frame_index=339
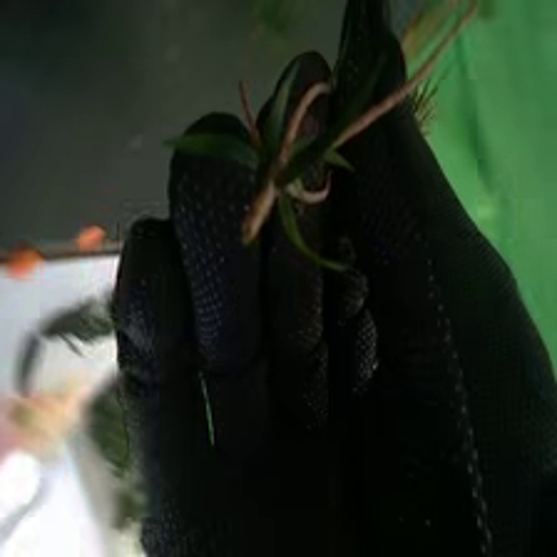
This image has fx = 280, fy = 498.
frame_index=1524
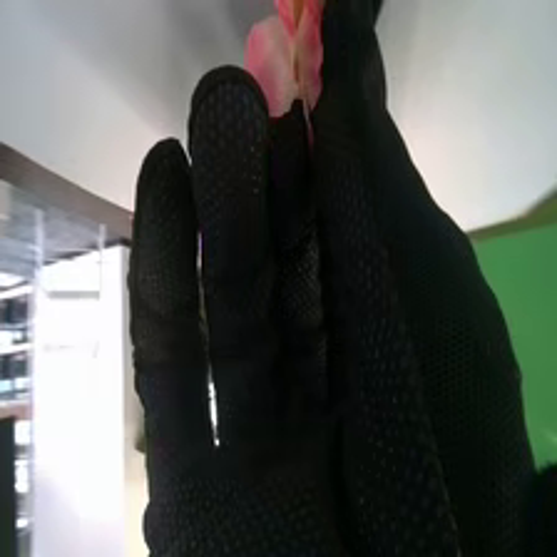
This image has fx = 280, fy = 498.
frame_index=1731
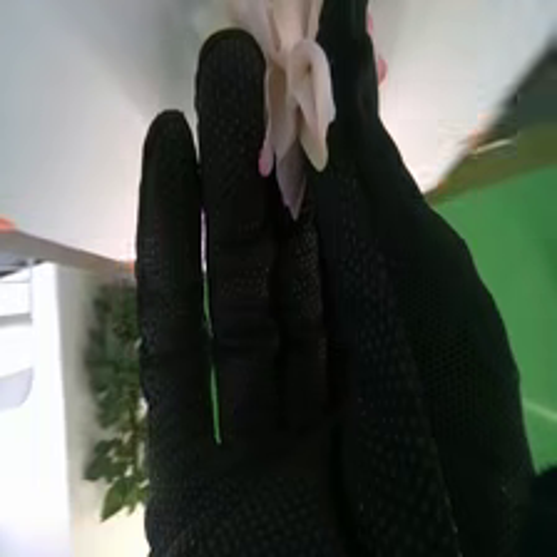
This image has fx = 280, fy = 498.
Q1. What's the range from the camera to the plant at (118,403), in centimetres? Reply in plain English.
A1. 247.7cm from the camera.

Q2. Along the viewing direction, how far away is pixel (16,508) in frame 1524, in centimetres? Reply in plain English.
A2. It's roughly 54.4cm from the lens.

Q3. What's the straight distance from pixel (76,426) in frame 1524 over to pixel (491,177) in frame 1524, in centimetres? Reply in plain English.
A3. roughly 325.8cm

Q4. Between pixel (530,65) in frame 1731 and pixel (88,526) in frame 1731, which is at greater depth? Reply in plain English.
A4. Pixel (88,526) in frame 1731, by depth.

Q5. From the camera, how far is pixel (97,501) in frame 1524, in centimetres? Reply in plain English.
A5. Somewhere near 252.1cm.

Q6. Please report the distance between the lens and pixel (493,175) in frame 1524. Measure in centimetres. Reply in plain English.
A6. It's 20.4cm away.

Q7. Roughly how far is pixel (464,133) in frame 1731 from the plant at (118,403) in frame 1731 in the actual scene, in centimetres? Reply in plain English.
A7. Estimated: 285.3cm.

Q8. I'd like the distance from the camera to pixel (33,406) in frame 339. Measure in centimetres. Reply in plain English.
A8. Approximately 26.2cm.

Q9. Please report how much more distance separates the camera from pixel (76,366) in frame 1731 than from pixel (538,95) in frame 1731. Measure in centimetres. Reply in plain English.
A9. Just about 219.5cm.

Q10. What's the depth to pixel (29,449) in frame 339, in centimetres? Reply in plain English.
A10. Depth: 29.3cm.

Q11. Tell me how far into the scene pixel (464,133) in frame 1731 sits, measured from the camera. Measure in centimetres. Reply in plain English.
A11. Approximately 21.0cm.

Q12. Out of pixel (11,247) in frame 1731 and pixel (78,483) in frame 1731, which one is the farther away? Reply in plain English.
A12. Farther: pixel (78,483) in frame 1731

